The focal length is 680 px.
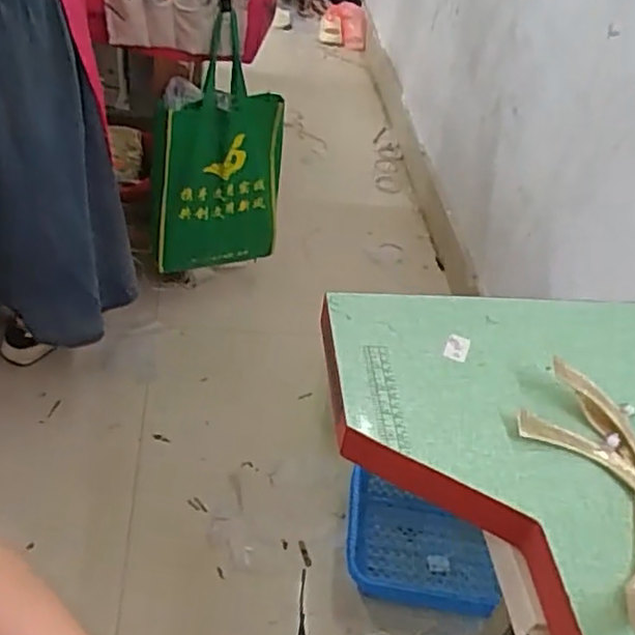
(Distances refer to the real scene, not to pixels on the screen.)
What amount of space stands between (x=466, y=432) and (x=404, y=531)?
0.822 m

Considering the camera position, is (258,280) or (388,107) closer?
(258,280)

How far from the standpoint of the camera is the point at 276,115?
1449mm

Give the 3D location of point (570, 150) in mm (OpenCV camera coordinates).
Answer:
(516, -341, 1401)

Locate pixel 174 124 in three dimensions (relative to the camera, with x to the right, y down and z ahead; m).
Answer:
(-0.297, -0.400, 1.398)

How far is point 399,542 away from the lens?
130.2 centimetres

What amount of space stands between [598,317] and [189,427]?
3.206 feet

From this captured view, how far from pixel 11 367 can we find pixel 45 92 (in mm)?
766

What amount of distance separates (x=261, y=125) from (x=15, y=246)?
583 mm

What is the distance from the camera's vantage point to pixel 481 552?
1268 mm

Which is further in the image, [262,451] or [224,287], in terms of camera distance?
[224,287]

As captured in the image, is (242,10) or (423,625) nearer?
(423,625)

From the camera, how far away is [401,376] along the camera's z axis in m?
0.596

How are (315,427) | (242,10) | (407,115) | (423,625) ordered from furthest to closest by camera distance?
1. (407,115)
2. (315,427)
3. (242,10)
4. (423,625)

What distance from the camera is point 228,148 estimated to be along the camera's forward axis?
145.5 centimetres

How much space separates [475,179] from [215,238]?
75.6 cm

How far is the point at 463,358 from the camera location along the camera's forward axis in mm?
620

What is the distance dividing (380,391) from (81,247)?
725mm

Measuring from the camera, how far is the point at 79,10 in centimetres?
102.3

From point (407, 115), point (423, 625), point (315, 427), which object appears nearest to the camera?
point (423, 625)

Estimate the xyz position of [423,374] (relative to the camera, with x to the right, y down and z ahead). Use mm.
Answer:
(92, 50, 600)

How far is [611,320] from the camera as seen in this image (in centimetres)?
65.3

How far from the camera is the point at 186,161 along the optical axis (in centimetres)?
144.7
